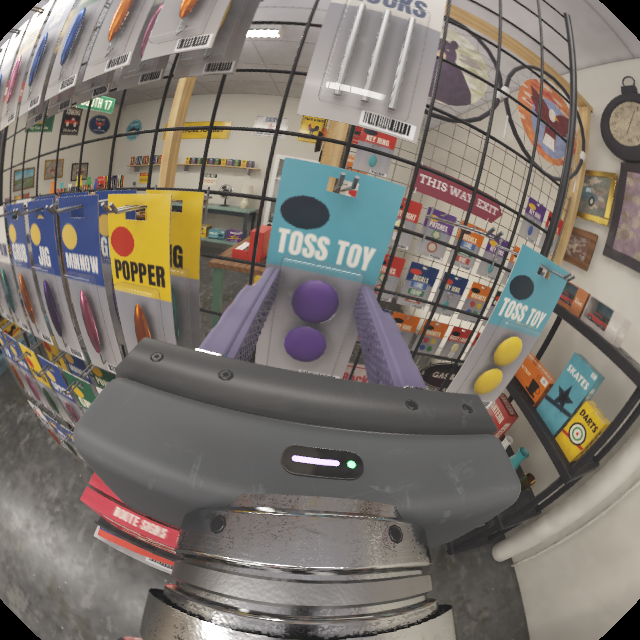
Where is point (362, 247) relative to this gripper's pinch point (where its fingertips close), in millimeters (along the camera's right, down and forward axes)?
(34, -31, -18)

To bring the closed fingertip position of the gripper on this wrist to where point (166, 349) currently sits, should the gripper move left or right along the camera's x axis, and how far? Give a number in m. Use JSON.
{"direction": "left", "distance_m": 0.048}

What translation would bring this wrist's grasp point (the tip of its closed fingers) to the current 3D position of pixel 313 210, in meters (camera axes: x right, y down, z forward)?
(-0.003, -0.056, -0.032)

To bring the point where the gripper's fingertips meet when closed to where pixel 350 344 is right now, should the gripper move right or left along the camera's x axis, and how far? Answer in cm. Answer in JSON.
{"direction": "right", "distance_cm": 3.0}

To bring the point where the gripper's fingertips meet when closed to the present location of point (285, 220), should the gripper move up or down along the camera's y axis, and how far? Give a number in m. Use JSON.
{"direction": "up", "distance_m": 0.050}

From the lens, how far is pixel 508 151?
5.011 feet

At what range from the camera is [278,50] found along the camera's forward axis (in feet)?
5.640

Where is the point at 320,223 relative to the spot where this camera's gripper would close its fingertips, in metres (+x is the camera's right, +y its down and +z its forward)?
(0.002, -0.047, -0.027)

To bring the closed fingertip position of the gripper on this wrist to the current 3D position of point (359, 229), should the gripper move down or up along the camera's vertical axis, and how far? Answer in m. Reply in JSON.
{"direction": "up", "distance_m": 0.043}

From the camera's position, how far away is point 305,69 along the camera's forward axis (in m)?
2.180

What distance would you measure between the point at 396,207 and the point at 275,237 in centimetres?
9.4

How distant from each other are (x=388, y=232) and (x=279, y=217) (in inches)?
3.26

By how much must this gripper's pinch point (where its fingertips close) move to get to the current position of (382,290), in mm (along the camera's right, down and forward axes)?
(75, -10, 84)

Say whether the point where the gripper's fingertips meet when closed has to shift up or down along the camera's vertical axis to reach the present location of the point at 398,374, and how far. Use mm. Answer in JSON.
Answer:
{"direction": "down", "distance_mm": 48}

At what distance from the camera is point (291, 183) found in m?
0.165

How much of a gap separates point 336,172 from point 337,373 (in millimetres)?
184

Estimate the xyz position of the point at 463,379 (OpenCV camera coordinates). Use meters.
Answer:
(0.159, 0.066, 0.248)

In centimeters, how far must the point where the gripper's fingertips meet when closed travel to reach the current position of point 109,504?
69.2

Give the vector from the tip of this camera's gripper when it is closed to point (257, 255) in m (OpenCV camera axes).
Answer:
(-0.439, -0.431, 1.524)

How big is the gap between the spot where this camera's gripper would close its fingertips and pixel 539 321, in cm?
24.3
